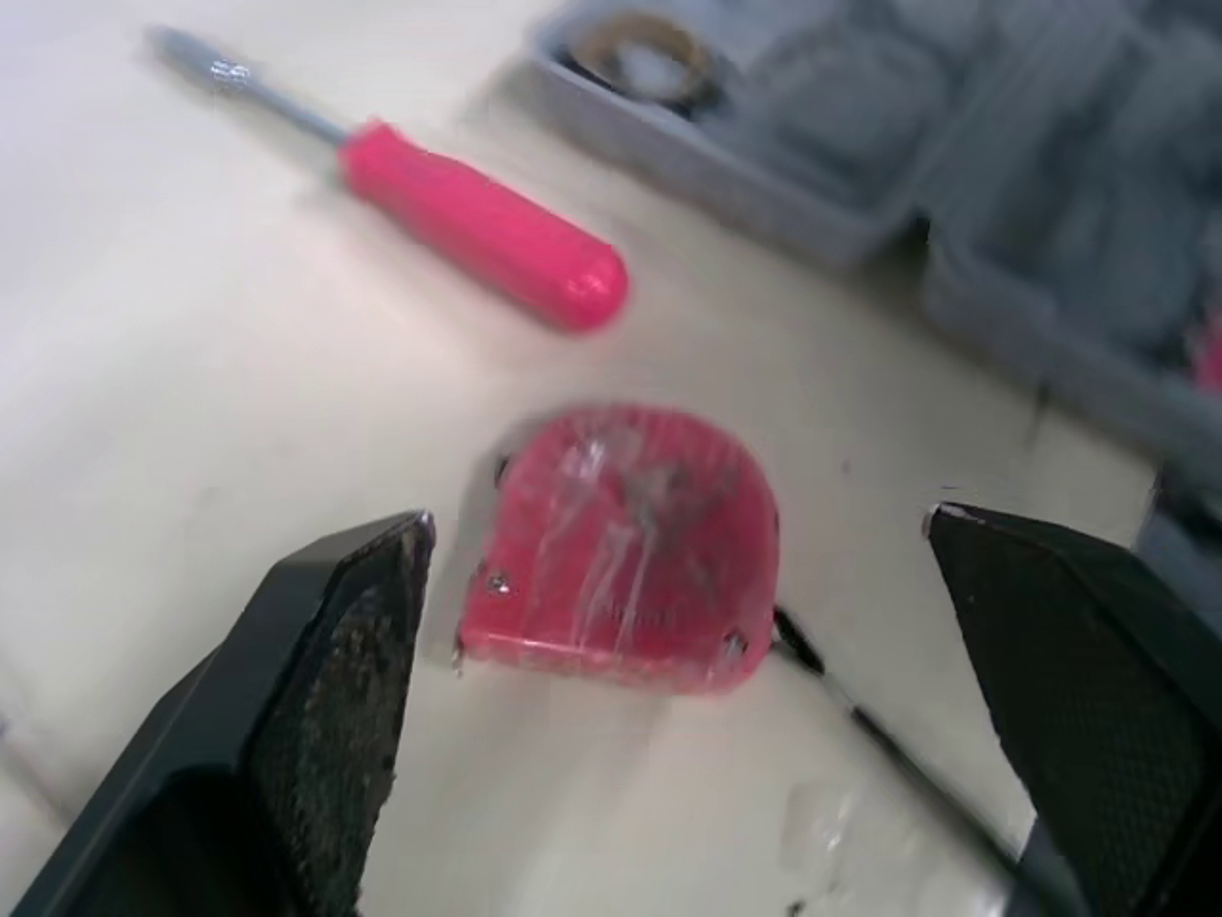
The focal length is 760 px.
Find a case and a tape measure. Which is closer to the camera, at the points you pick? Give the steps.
Case: pixel (860, 113), depth ~ 20.7 cm
Tape measure: pixel (621, 543), depth ~ 14.3 cm
Compare the depths: 14.3 < 20.7
Closer: tape measure
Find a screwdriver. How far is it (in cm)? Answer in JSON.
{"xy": [478, 222], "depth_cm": 18.0}
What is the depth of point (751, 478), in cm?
15.0
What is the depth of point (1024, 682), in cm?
8.0
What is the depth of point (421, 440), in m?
0.16
